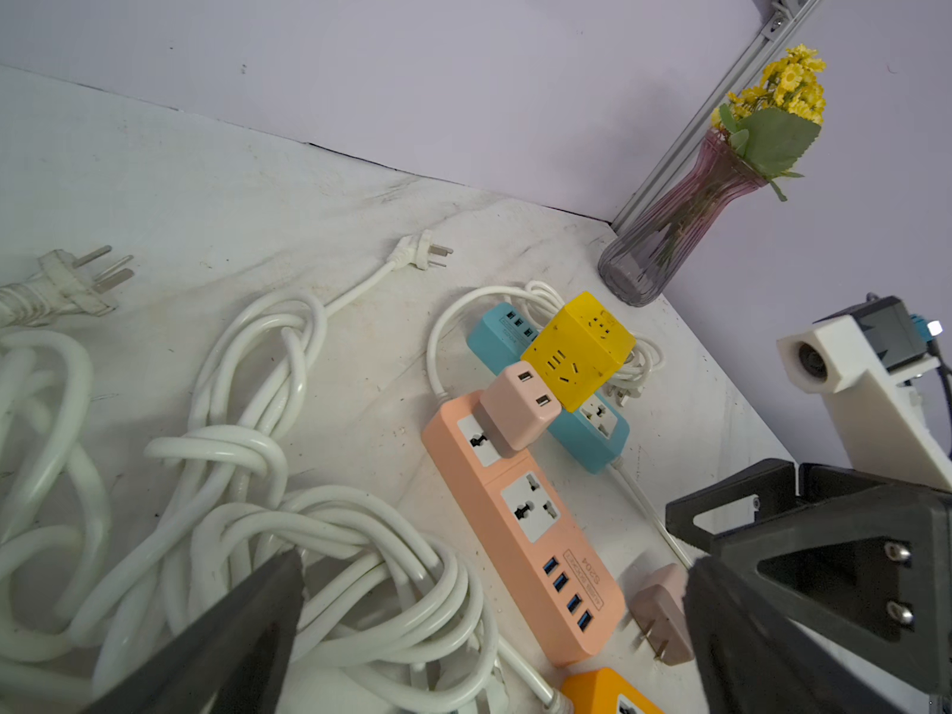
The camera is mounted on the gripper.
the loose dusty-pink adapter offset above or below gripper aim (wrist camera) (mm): 173 down
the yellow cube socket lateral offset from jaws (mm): 60 right
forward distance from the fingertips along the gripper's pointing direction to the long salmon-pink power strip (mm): 110
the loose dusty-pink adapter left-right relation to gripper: right
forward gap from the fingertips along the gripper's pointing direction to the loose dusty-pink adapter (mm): 102
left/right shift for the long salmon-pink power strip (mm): 15 right
